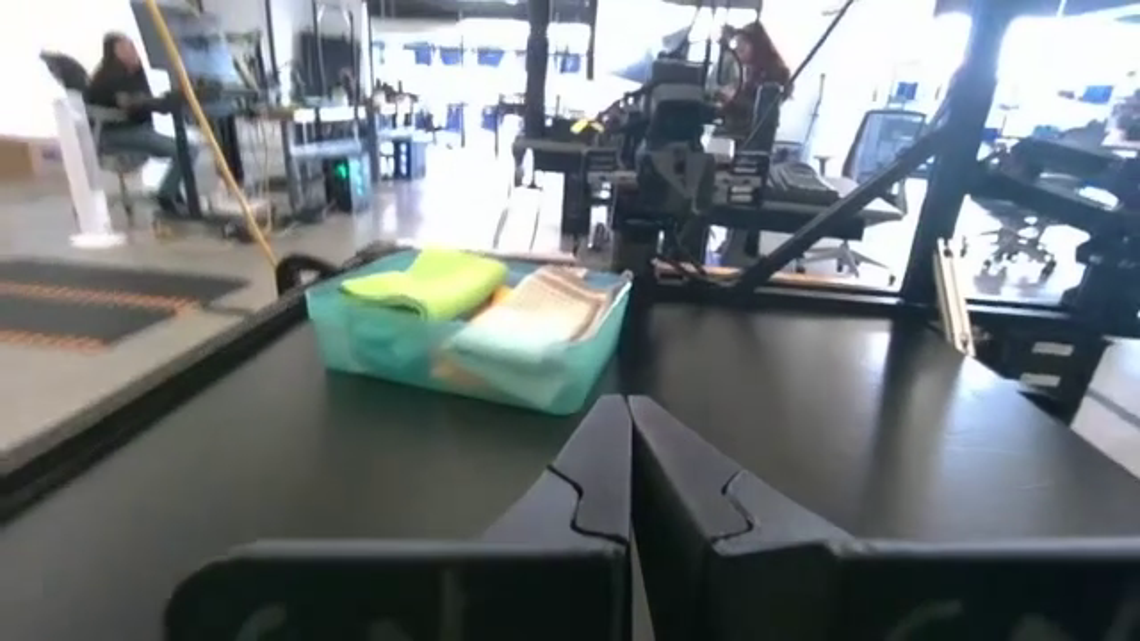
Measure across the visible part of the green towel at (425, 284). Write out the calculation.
Physical size ≈ 14.0 cm
Edge pixels: (341, 284), (499, 284)
Size in pixels = 499 - 341 = 158 px
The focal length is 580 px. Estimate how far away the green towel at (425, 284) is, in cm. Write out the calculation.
Distance from the camera = focal length · physical size / size in pixels = 580 · 14.0 / 158 = 51.4 cm
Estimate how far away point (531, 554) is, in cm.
3.5
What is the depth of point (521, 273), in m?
0.59
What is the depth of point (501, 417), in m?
0.44
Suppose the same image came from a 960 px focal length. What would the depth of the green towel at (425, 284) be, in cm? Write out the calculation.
Distance from the camera = focal length · physical size / size in pixels = 960 · 14.0 / 158 = 85.1 cm
